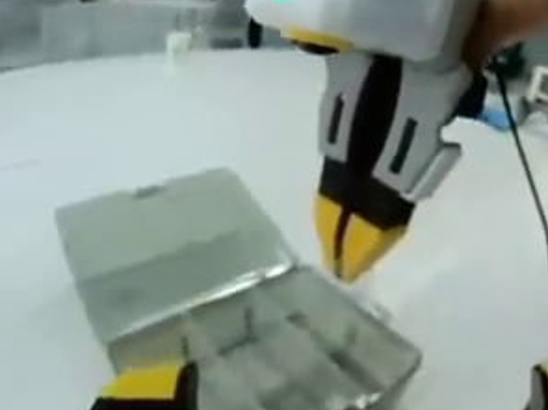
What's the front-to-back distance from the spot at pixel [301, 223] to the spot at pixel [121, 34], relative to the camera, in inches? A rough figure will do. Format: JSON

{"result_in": 24}

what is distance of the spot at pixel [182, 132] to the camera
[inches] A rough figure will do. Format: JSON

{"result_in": 24}

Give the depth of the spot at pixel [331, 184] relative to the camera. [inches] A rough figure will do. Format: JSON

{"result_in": 8}

